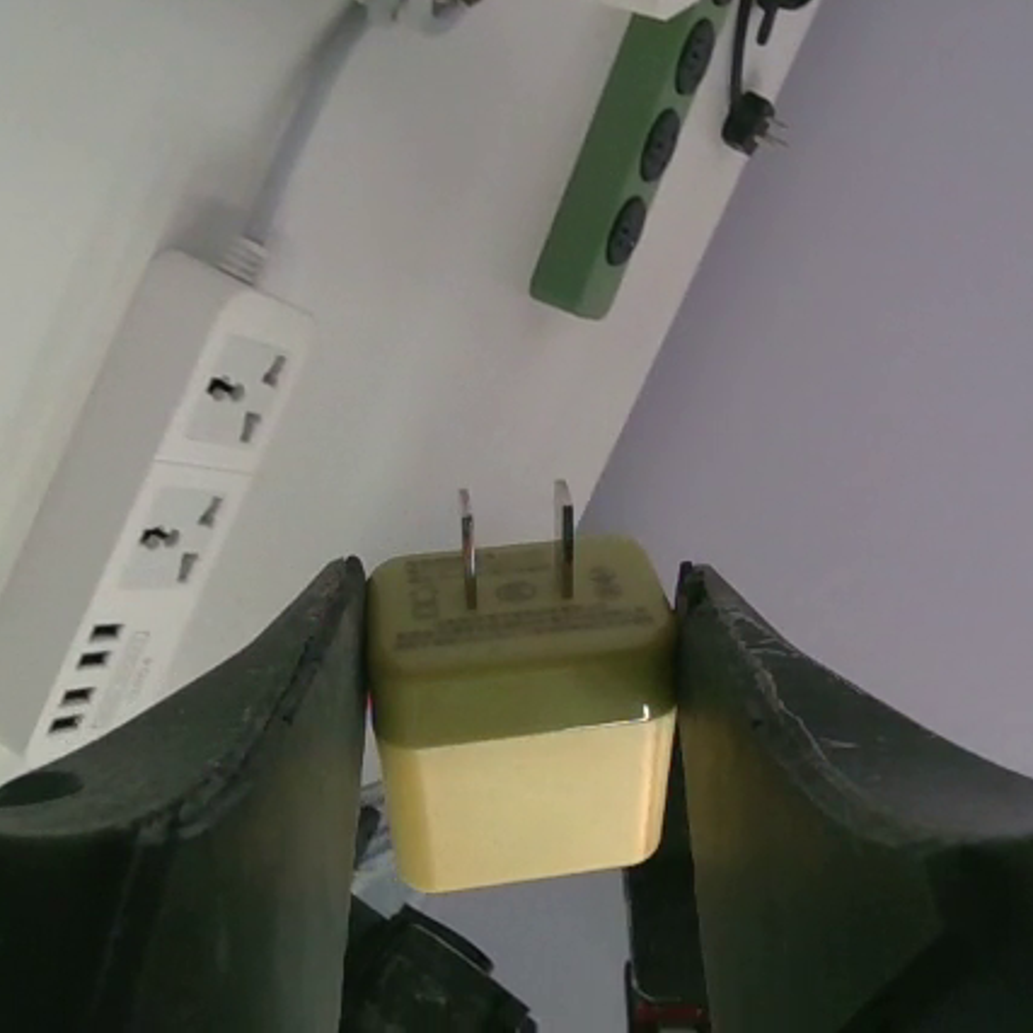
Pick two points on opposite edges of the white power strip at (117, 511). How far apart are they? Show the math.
True span ≈ 5.6 cm
Endpoints: (50, 483), (217, 555)
Apparent span = √((217 − 50)² + (555 − 483)²) = 182 px
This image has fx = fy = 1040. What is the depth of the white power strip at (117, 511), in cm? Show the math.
Depth = focal length × true span ÷ apparent span = 1040 × 5.6 ÷ 182 = 32.0 cm
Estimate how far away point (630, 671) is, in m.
0.133
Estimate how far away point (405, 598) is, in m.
0.138
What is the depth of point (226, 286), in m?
0.297
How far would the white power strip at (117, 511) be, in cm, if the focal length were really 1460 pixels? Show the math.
Depth = focal length × true span ÷ apparent span = 1460 × 5.6 ÷ 182 = 44.9 cm
